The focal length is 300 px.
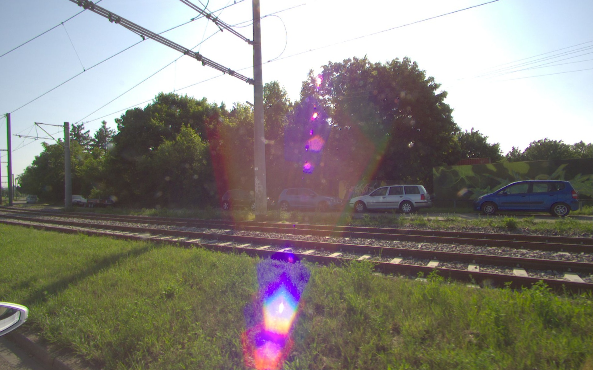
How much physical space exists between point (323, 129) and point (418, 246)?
681 inches

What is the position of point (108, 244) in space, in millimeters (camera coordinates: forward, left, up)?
(6182, 3844, -1063)

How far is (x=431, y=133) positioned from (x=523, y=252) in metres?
30.3

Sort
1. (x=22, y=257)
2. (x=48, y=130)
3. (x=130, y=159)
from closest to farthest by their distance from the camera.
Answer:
1. (x=22, y=257)
2. (x=48, y=130)
3. (x=130, y=159)

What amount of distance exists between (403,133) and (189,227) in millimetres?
26518

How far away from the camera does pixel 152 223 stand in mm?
13576

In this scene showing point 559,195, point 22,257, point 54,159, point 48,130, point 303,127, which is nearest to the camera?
point 22,257

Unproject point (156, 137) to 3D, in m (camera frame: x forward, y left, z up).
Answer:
(31.54, 14.63, 5.32)

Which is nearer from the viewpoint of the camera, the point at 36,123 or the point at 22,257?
the point at 22,257

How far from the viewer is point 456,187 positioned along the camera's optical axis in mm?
23037

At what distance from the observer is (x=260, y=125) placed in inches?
529

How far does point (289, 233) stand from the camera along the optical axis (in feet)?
31.3

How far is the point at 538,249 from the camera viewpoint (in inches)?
249

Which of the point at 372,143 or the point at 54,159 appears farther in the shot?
the point at 54,159

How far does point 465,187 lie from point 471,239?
54.3 ft

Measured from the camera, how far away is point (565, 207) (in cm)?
1213

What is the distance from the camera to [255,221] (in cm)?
1316

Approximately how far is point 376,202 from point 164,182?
20.0 m

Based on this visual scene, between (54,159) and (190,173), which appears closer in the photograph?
(190,173)

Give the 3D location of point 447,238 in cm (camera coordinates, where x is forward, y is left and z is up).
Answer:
(855, -423, -130)

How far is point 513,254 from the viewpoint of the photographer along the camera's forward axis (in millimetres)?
5748

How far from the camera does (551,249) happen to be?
20.4 ft

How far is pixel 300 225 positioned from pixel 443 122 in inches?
997
